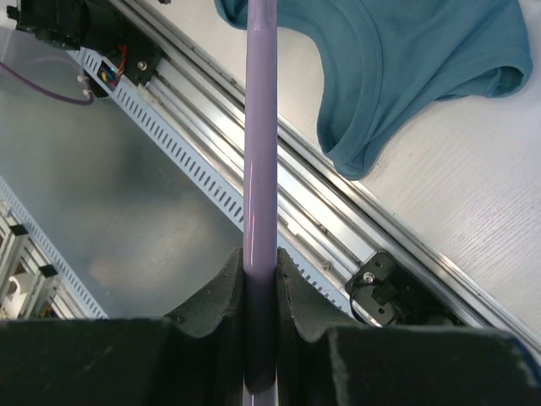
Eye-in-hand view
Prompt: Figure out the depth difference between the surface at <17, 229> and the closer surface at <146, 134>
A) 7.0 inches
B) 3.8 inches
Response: A

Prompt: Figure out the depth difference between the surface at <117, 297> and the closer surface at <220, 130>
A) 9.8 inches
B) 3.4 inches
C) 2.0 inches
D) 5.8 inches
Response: D

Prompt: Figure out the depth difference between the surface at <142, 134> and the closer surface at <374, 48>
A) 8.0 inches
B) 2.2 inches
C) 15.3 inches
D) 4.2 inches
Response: A

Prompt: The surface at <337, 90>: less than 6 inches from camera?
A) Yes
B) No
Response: B

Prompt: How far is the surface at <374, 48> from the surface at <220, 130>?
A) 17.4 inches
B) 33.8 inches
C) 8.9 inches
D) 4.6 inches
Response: C

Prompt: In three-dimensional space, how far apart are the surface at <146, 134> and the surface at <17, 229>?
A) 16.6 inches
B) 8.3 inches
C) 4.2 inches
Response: A

